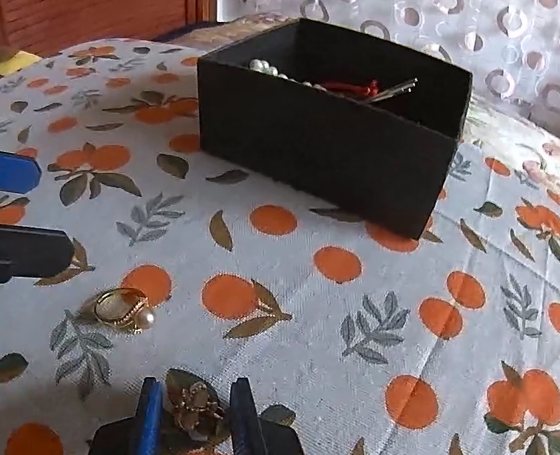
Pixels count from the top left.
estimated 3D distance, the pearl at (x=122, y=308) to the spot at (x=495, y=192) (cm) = 23.0
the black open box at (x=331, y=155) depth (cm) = 18.7
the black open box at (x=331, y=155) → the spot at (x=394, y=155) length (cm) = 3.1
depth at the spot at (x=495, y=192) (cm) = 24.0
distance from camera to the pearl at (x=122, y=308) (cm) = 14.2
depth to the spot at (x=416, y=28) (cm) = 176.5
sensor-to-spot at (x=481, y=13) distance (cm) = 155.7
